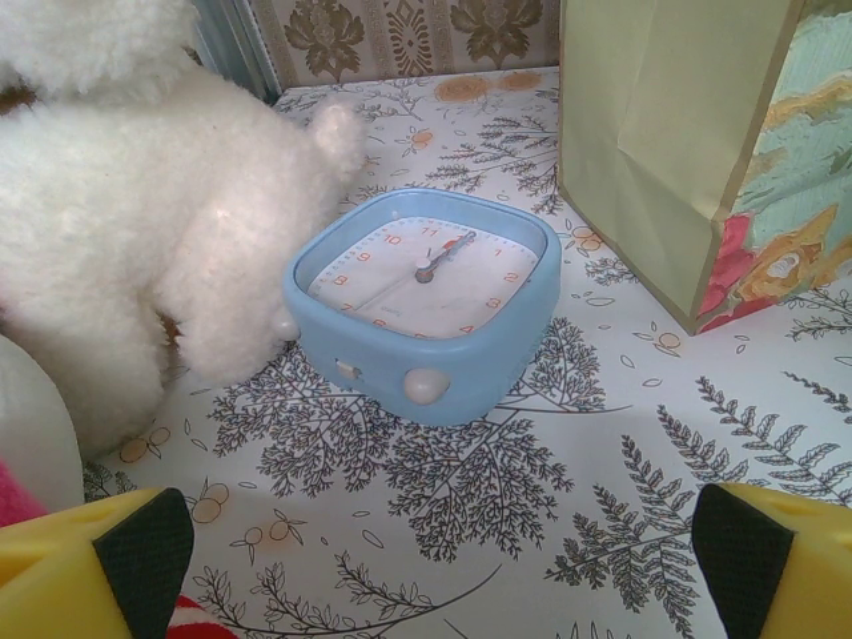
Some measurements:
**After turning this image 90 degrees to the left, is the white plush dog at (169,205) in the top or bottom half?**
bottom

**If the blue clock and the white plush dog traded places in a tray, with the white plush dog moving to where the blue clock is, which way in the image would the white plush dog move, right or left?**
right

